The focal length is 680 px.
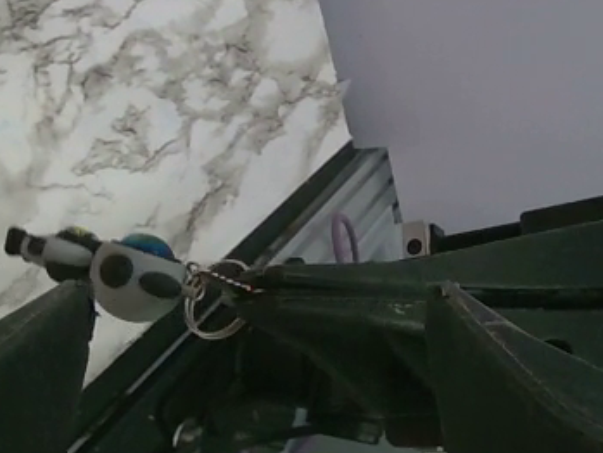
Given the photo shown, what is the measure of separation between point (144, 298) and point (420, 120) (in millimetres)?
558

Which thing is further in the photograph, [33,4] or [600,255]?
[33,4]

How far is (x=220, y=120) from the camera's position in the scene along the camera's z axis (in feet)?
1.64

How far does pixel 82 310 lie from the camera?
0.457 ft

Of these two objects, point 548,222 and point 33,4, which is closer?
point 548,222

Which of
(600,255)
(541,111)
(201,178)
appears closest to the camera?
(600,255)

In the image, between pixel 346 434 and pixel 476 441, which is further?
pixel 346 434

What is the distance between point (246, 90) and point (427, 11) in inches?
8.43

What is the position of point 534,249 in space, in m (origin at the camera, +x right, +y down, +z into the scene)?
(0.063, 0.006, 0.186)

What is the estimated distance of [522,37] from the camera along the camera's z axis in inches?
23.88

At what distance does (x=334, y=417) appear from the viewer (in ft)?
1.43

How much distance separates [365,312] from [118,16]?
1.021 ft

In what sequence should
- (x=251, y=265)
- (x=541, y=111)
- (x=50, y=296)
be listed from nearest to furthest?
1. (x=50, y=296)
2. (x=251, y=265)
3. (x=541, y=111)

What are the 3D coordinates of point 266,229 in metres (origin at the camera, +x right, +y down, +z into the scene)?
(-0.028, 0.002, 0.553)

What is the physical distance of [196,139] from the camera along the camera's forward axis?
1.559 ft

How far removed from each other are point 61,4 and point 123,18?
0.05 metres

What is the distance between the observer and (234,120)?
0.51 meters

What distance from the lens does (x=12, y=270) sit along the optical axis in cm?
34.8

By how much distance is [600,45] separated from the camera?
1.908 ft

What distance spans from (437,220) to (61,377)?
649mm

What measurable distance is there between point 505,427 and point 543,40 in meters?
0.57

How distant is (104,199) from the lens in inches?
15.83

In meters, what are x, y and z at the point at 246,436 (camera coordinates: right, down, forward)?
(-0.042, 0.157, 0.510)
